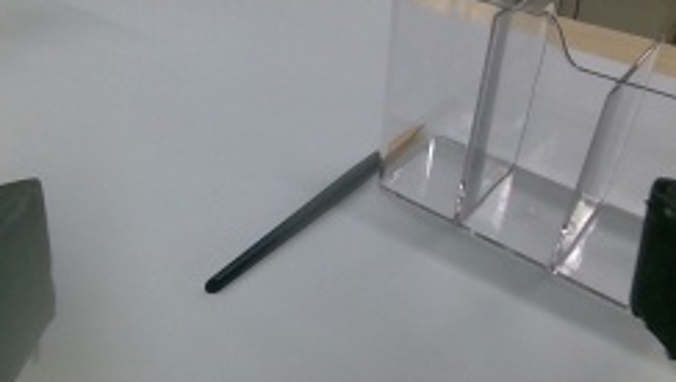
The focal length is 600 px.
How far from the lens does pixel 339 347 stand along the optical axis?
21.2cm

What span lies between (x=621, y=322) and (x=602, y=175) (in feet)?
0.19

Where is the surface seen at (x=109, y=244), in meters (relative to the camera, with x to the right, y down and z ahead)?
(-0.096, 0.023, 0.246)

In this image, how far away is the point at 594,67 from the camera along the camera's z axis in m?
0.25

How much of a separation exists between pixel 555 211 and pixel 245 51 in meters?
0.24

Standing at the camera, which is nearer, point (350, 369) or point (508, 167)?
point (350, 369)

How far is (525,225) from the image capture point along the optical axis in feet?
0.79

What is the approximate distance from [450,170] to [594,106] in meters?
0.07

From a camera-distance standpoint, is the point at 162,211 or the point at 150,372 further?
the point at 162,211

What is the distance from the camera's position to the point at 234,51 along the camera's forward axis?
39.3 cm

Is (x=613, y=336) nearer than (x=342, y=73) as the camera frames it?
Yes

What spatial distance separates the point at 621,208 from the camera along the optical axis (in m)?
0.21

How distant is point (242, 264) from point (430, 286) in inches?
2.88

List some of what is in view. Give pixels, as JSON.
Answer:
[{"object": "clear organiser", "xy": [597, 89]}]

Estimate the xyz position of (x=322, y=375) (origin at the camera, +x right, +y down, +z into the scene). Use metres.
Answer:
(-0.006, 0.061, 0.203)

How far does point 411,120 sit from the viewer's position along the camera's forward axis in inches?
9.92

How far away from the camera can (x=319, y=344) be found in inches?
8.36

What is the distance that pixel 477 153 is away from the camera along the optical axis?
23.8 cm
